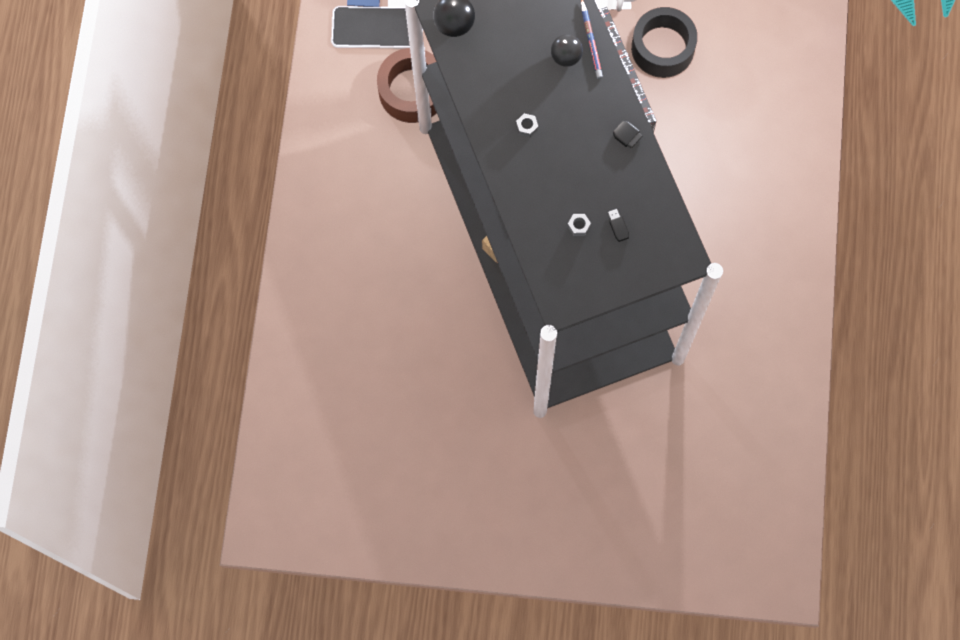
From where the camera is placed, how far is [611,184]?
2220 millimetres

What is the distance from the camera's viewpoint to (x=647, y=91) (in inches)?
108.48

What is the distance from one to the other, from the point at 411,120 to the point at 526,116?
0.533 meters

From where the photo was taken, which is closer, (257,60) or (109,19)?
(109,19)

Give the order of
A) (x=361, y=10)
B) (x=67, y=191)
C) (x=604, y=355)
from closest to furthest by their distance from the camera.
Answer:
(x=67, y=191)
(x=604, y=355)
(x=361, y=10)

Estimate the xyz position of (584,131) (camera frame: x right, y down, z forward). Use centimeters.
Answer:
(13.9, -25.1, 224.1)

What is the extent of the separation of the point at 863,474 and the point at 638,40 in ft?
3.298

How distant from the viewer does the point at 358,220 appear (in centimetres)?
270.0

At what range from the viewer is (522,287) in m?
2.418

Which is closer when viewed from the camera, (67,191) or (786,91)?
(67,191)

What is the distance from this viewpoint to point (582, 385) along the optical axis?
261.0 cm

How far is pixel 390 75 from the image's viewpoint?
2734 millimetres

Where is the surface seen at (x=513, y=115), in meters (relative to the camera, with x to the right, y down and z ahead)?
(0.045, -0.273, 2.248)

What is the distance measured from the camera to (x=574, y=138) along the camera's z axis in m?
2.238

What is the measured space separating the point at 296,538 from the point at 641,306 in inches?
25.18

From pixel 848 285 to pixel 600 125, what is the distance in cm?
121.9

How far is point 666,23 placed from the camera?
2770 millimetres
